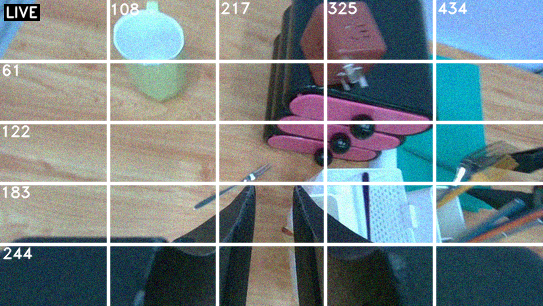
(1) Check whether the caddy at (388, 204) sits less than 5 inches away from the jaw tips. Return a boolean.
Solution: false
